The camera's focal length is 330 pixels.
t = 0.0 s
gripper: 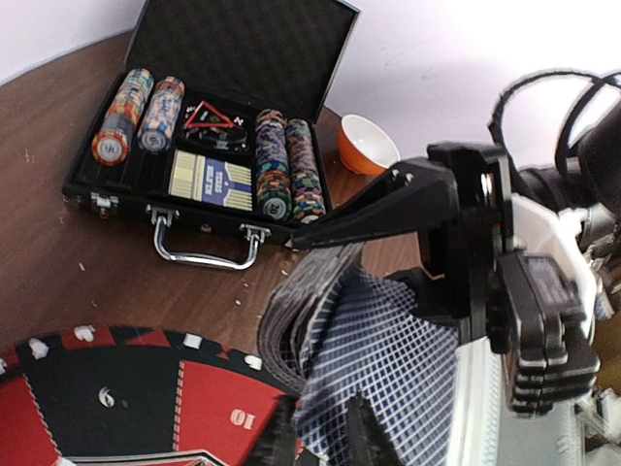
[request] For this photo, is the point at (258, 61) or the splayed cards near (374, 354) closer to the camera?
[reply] the splayed cards near (374, 354)
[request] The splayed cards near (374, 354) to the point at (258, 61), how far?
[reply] 16.8 inches
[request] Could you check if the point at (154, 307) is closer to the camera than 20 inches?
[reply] yes
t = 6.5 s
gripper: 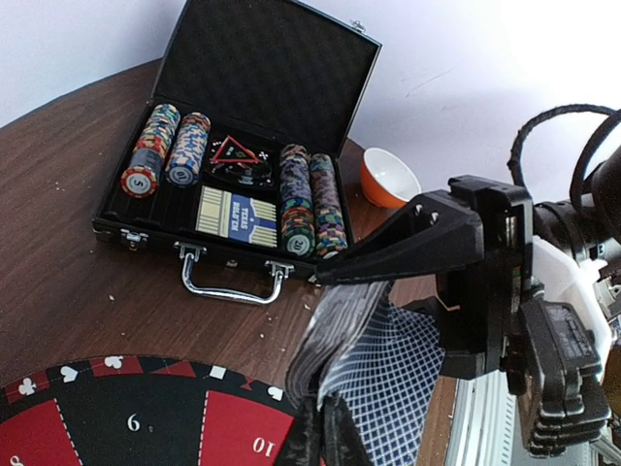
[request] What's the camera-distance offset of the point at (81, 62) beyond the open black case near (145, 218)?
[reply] 2.1 inches
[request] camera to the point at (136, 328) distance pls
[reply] 10.0 inches
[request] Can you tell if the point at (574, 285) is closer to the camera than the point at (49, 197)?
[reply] yes
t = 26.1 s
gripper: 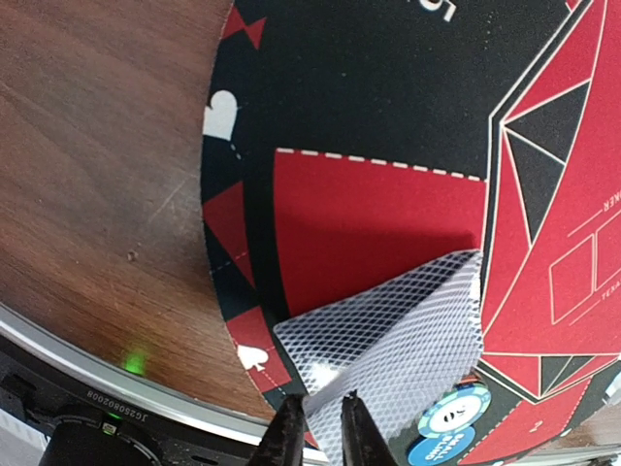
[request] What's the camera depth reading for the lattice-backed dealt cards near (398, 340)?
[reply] 4.8 inches
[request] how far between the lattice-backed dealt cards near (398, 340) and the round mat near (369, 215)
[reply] 2.0 inches
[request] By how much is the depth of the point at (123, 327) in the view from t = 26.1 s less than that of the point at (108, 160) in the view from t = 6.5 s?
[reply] 8.2 inches
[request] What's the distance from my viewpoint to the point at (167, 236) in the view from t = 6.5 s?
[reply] 11.1 inches
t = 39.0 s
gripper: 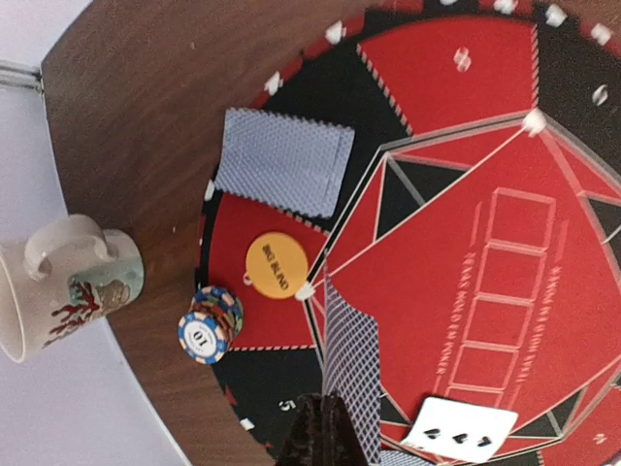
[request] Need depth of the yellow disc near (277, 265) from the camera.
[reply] 9.3 inches
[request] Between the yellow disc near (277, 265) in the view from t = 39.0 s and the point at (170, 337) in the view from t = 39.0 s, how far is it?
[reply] 5.6 inches
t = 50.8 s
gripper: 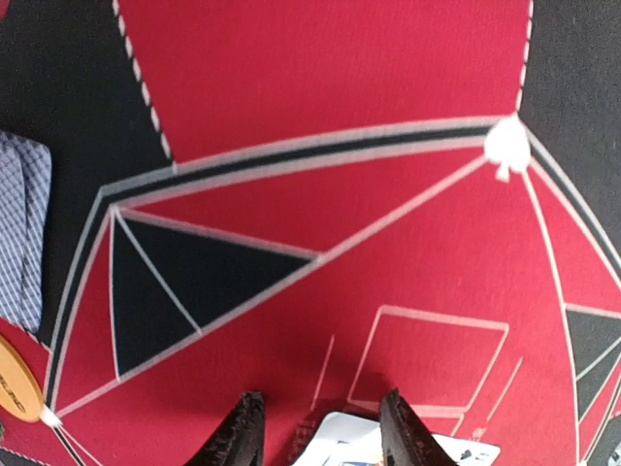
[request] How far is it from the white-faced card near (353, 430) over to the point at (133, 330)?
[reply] 3.0 inches
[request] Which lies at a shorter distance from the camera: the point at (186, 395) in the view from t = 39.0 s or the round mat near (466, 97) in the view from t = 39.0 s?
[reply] the round mat near (466, 97) in the view from t = 39.0 s
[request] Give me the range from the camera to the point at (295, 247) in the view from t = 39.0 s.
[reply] 9.1 inches
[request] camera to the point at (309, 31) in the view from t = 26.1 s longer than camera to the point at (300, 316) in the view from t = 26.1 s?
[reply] no
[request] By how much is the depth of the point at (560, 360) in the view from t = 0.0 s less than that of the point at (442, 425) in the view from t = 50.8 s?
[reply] 1.5 inches
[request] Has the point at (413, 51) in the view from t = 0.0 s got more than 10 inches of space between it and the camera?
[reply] yes
